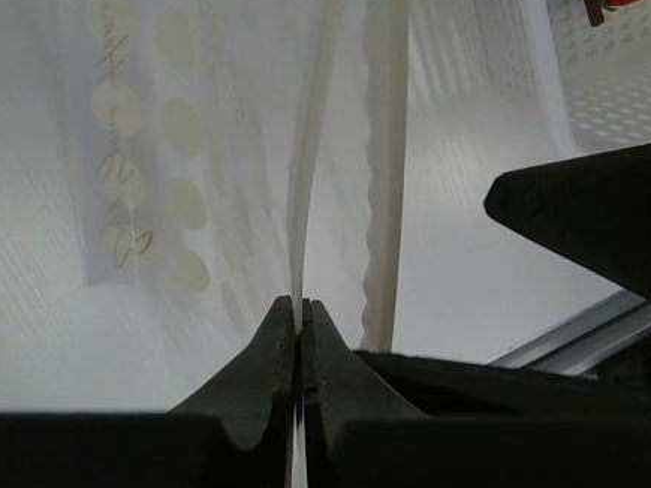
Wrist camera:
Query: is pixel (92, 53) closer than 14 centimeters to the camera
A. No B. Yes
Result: A. No
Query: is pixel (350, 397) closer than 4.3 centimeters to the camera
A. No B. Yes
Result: A. No
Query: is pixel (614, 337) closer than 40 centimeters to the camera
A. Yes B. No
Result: B. No
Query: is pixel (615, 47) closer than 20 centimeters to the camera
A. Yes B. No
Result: B. No
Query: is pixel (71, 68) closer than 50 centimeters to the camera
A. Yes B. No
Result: A. Yes
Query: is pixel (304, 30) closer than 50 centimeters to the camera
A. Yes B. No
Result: A. Yes
